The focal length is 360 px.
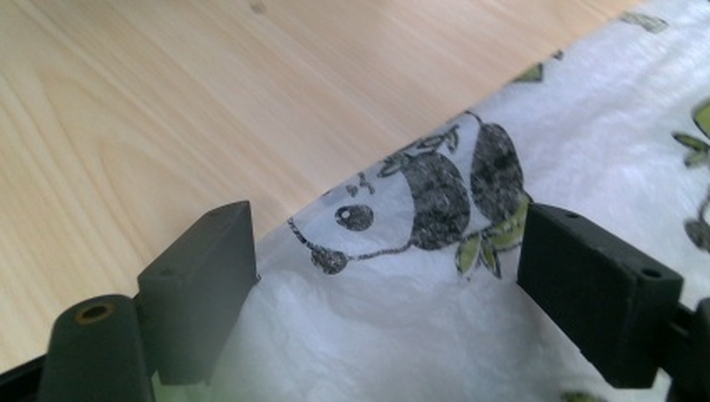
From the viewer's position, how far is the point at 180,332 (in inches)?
2.51

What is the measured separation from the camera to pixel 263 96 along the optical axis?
13.8 cm

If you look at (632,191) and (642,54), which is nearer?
(632,191)

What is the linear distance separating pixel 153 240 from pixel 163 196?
1.5 centimetres

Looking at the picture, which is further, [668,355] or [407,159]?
[407,159]

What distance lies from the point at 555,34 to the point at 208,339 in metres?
0.179

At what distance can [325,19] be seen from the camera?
0.156m

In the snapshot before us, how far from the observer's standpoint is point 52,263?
109 millimetres

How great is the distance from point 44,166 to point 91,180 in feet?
0.057

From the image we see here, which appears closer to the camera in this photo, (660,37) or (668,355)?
(668,355)

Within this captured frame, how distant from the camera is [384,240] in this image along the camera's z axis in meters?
0.099

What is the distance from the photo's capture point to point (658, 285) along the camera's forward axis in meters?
0.062

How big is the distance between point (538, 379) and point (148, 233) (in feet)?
0.388

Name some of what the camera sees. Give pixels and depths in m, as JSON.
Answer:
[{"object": "printed bag", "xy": [468, 277], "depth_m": 0.097}]

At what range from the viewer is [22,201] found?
0.382 feet

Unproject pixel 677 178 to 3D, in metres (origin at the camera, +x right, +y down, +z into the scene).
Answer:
(0.119, -0.008, 0.133)

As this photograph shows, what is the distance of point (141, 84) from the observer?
0.137 meters

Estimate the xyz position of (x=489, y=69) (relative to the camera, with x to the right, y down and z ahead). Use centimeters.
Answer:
(5.6, -5.4, 15.0)
